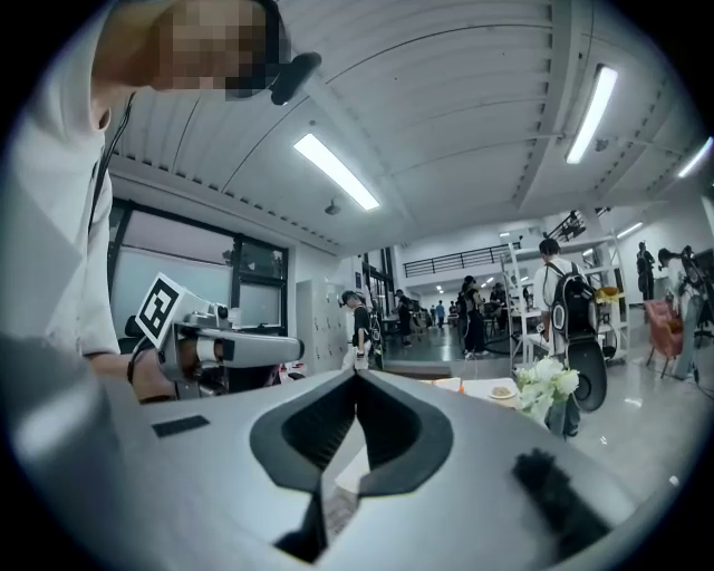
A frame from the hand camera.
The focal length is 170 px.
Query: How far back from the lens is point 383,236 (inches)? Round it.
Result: approximately 134 inches
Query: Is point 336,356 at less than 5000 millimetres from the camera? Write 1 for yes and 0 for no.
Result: 1
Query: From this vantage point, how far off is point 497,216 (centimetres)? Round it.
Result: approximately 237 centimetres
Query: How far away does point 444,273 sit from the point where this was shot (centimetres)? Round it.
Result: approximately 424 centimetres
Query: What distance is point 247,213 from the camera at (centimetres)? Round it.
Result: approximately 208 centimetres
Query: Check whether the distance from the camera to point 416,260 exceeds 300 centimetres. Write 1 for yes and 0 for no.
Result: 1
